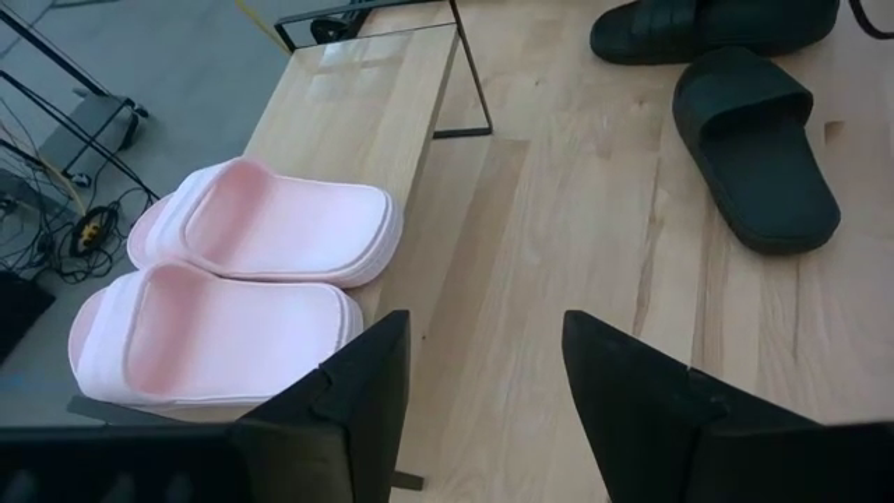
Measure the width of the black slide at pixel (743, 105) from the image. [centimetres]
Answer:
It measures about 9.4 centimetres.
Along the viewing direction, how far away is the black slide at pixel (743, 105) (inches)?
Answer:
It's about 15.8 inches away.
